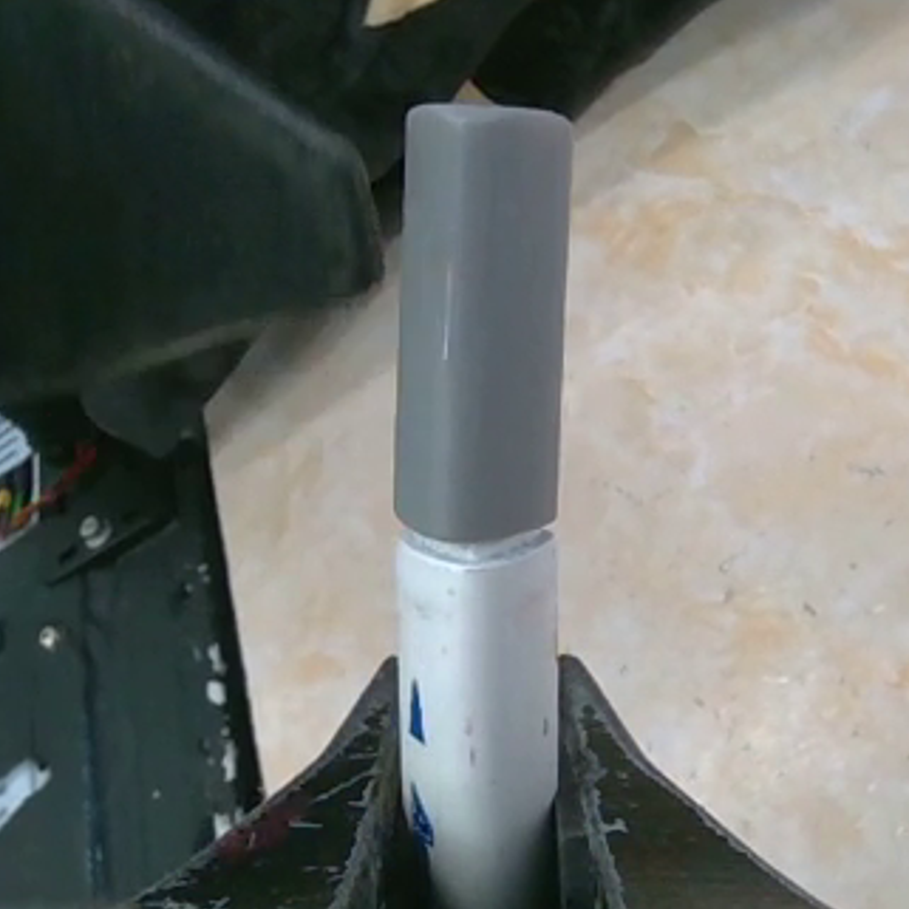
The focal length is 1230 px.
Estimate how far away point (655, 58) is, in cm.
54.7
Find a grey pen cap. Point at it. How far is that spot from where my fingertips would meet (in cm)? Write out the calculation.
Where the fingertips would meet: pixel (494, 685), depth ~ 14.9 cm
Grey pen cap: pixel (488, 151), depth ~ 8.1 cm
Forward = object depth - fingertip depth = 8.1 - 14.9 = -6.8 cm
Right of the fingertips ~ 0.1 cm
Down from the fingertips ~ -4.5 cm
Total distance = sqrt(forward**2 + right**2 + down**2) = sqrt((-6.8)**2 + 0.1**2 + (-4.5)**2) = 8.2 cm
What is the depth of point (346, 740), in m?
0.113
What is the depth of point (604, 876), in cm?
8.4
